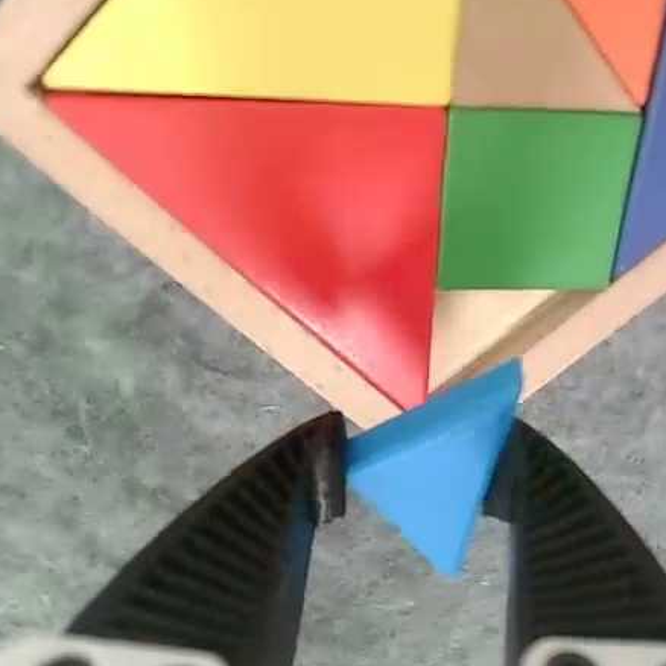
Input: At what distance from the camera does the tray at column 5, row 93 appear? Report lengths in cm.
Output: About 11.6 cm.
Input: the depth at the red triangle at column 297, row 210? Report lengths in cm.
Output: Depth: 12.9 cm.
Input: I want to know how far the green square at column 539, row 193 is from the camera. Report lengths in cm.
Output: The camera is 13.0 cm from the green square at column 539, row 193.
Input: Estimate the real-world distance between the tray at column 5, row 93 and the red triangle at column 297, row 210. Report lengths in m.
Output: Just about 0.052 m.
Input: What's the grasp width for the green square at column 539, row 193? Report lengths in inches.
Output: Looks like 1.4 in.
